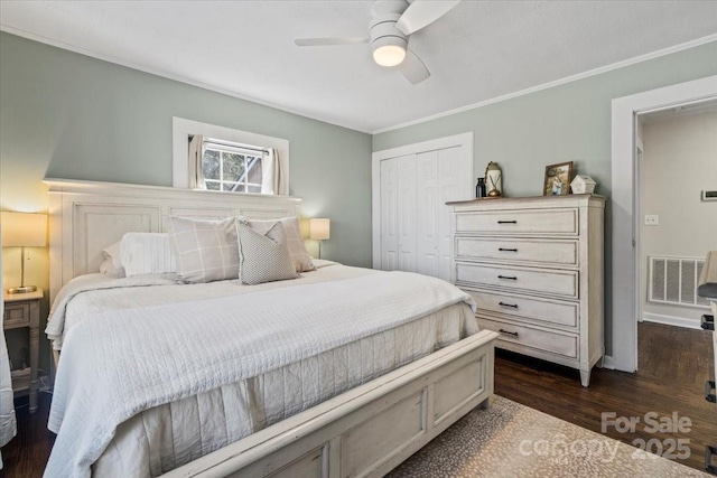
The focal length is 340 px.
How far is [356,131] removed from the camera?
4422 mm

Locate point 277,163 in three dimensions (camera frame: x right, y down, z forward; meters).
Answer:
(-0.85, -0.79, 3.55)

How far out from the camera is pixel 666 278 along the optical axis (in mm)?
3887

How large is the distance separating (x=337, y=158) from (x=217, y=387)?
11.4 ft

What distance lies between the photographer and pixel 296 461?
43.8 inches

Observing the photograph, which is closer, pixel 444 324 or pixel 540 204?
pixel 444 324

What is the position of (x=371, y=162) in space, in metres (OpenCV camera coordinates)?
(0.18, -1.04, 4.59)

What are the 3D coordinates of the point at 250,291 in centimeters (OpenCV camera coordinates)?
(-57, 28, 178)

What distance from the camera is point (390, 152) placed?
4.38 m

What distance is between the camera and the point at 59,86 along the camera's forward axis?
239cm

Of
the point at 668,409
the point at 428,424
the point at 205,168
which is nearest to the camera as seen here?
the point at 428,424

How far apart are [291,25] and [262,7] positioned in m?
0.22

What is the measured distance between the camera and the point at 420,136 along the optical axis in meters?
4.07

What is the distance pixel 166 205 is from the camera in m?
2.78

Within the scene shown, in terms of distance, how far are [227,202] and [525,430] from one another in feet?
9.29

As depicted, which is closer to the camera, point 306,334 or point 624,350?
point 306,334

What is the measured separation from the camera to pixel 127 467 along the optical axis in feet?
2.76

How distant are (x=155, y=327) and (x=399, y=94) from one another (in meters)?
2.94

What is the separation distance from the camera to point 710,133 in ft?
11.9

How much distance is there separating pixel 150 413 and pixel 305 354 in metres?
0.48

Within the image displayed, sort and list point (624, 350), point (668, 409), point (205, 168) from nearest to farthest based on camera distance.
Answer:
point (668, 409) < point (624, 350) < point (205, 168)

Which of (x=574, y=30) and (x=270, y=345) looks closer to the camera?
(x=270, y=345)

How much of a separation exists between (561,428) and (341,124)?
3647mm
